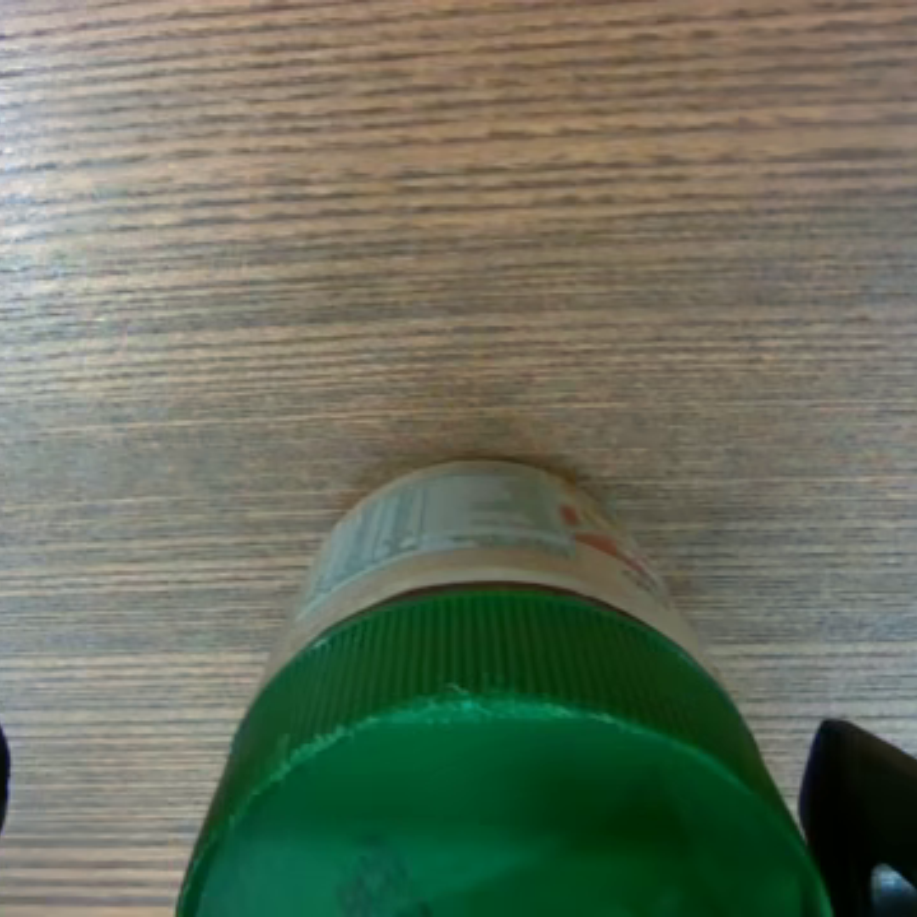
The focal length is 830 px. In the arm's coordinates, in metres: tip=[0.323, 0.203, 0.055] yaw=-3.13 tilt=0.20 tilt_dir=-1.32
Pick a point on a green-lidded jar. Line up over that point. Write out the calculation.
Green-lidded jar: pixel (495, 765)
Spot straight below the gripper: (402, 760)
Error right in the picture ~ 0.009 m
Error up in the picture ~ 0.012 m
Picture right, in the arm's axes = (cos(yaw), sin(yaw)) = (cos(-3.13), sin(-3.13)) = (-1.000, -0.012)
Picture up, in the arm's axes = (-sin(yaw), cos(yaw)) = (0.012, -1.000)
Move = error right * picture right + error up * picture up = 0.009 * (-1.000, -0.012) + 0.012 * (0.012, -1.000) = (-0.009, -0.012) m
New position = tip + move = (0.323, 0.203) + (-0.009, -0.012) = (0.314, 0.191) m
Length of the move = sqrt((-0.009)**2 + (-0.012)**2) = 0.015 m
Lined up before moving (within 0.02 m)? 0.015 < 0.02, so yes
